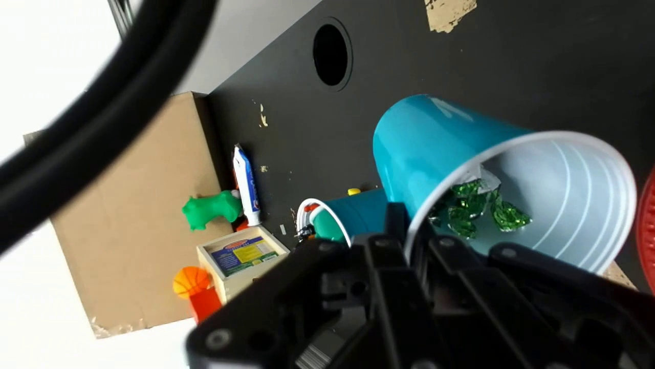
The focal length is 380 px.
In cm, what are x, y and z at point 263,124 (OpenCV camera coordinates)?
(-11.9, -10.7, 66.4)

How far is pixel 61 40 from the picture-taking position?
112.9 cm

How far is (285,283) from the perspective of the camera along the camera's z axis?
105mm

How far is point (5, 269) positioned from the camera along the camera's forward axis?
919mm

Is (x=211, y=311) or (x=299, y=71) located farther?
(x=211, y=311)

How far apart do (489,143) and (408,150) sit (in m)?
0.041

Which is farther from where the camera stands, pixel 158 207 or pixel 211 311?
pixel 158 207

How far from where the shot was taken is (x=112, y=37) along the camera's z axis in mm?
1195

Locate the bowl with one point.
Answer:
(649,225)

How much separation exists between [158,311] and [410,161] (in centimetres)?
85.7

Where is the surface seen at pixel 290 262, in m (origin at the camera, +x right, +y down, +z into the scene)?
(-0.012, 0.024, 0.116)

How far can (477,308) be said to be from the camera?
3.76 inches

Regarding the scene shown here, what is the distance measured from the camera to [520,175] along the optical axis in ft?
0.668

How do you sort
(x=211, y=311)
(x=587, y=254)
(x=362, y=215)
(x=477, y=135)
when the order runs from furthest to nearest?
(x=211, y=311), (x=362, y=215), (x=587, y=254), (x=477, y=135)

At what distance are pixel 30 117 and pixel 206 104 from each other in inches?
24.63

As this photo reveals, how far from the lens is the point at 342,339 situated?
25.26 inches

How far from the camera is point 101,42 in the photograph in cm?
118.2

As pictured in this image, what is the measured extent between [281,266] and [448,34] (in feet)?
0.944
